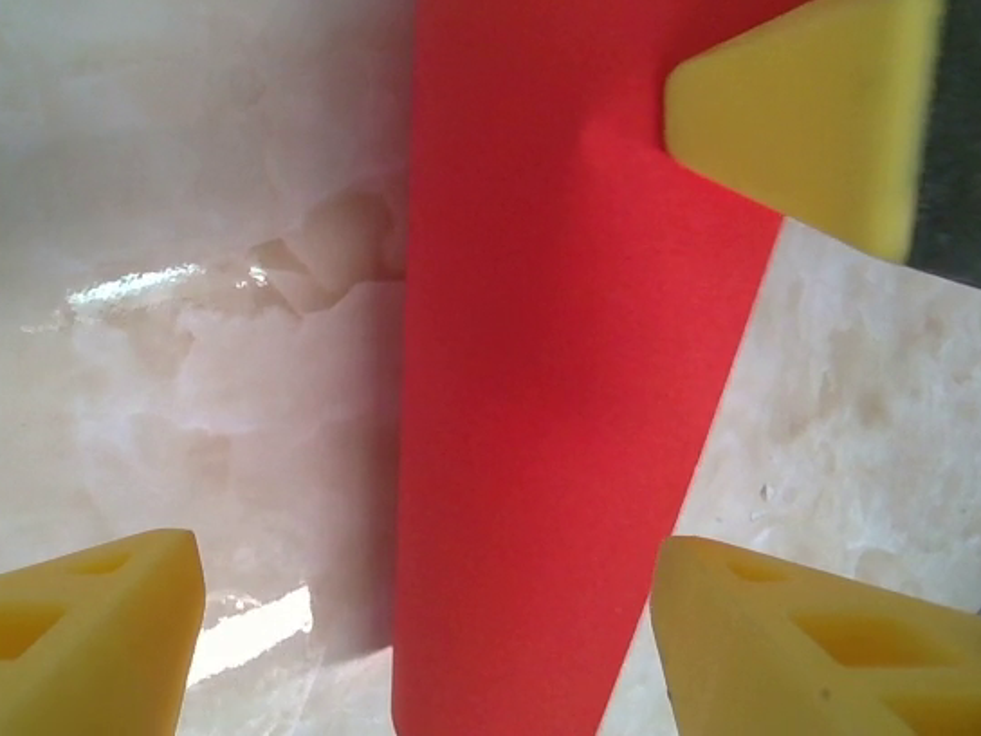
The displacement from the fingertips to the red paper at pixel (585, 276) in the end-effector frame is 1.1 inches right, 0.9 inches up and 1.8 inches forward.
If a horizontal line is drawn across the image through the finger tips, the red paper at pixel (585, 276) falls above it.
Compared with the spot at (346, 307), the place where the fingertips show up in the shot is lower.
